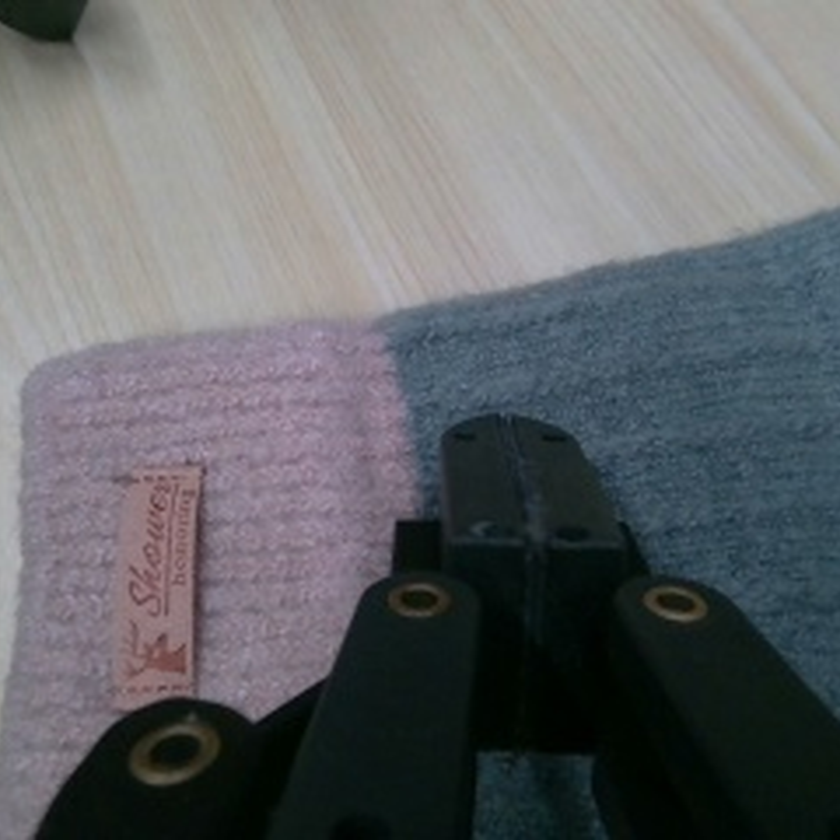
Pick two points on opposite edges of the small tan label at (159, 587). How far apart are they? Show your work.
Real size ≈ 1.2 cm
Endpoints: (118, 586), (195, 589)
Size in pixels = sqrt((195 - 118)^2 + (589 - 586)^2) = 77 px
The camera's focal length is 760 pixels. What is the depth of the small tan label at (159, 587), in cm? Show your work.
Distance from the camera = focal length * real size / size in pixels = 760 * 1.2 / 77 = 11.8 cm
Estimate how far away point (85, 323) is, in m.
0.134
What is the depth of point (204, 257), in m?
0.137
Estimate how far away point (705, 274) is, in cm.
13.2
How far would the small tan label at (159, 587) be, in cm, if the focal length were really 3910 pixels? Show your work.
Distance from the camera = focal length * real size / size in pixels = 3910 * 1.2 / 77 = 60.9 cm
